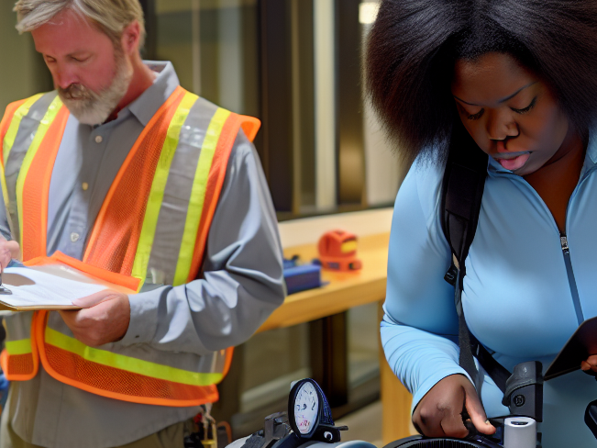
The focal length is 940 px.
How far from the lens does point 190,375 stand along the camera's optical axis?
1677 mm

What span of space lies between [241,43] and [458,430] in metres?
3.49

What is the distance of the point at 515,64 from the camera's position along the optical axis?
1.05 meters

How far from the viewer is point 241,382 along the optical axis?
414 centimetres

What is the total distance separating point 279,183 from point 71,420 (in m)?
2.76

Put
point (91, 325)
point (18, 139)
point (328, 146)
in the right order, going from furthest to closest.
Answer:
point (328, 146), point (18, 139), point (91, 325)

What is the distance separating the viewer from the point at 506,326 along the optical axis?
112cm

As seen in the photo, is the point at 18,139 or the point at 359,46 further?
the point at 359,46

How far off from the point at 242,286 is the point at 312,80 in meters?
3.21

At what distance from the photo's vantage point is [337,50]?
4.89m

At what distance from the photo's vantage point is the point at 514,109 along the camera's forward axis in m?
1.06

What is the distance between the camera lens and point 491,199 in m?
1.16

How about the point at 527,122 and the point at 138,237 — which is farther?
the point at 138,237

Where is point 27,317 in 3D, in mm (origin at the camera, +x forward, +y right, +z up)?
(1683, -442, -158)

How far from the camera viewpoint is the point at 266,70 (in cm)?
434

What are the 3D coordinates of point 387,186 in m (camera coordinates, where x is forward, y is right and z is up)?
(5.21, 0.50, 0.21)

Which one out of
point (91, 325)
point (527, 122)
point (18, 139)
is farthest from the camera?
point (18, 139)

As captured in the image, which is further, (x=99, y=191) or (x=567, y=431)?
(x=99, y=191)

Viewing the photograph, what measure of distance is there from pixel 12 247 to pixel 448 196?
2.66 feet

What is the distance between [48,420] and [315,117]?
129 inches

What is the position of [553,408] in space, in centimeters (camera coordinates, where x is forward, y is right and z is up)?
(113, 32, -23)

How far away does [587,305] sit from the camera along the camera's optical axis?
1.09 meters

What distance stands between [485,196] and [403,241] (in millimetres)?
127
